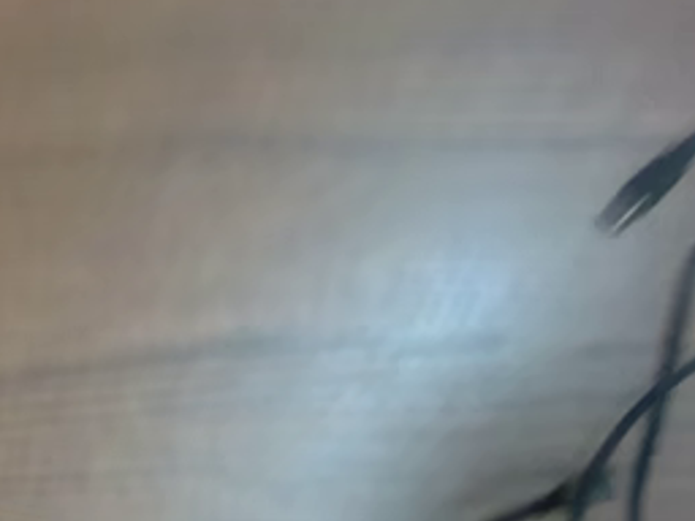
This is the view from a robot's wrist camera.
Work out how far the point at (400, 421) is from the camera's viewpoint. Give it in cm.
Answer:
39.5 cm
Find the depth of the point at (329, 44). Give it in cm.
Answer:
42.3 cm
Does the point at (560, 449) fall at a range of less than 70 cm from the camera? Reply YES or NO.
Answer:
YES
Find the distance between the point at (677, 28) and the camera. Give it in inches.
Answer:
15.8 in
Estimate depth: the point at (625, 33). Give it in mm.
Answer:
404 mm
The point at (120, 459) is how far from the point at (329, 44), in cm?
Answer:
22.2 cm
